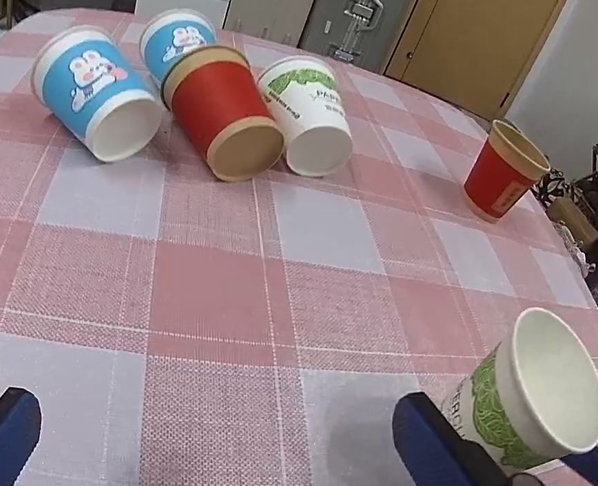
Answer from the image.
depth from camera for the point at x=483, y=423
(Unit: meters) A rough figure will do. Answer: about 0.16 meters
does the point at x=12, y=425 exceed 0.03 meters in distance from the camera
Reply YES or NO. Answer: YES
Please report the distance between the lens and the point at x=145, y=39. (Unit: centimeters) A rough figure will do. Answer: about 33 centimeters
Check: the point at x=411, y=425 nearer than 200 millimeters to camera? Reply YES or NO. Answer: YES
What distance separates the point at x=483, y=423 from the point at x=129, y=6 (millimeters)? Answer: about 2038 millimeters
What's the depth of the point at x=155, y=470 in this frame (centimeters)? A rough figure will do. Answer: about 15 centimeters
